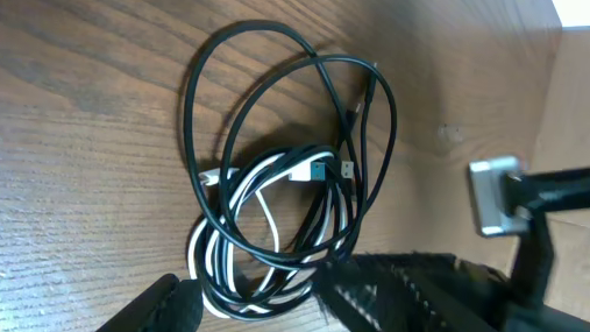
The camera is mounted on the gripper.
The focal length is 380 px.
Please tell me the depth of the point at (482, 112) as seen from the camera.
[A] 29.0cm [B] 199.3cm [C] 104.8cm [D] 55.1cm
D
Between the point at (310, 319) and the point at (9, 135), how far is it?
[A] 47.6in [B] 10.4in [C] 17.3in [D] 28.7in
B
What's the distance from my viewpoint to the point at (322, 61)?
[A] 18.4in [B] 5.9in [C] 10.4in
C
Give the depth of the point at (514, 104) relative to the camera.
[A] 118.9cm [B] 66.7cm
B
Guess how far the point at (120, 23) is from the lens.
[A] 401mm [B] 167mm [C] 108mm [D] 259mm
B
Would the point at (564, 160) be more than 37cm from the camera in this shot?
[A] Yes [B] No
A
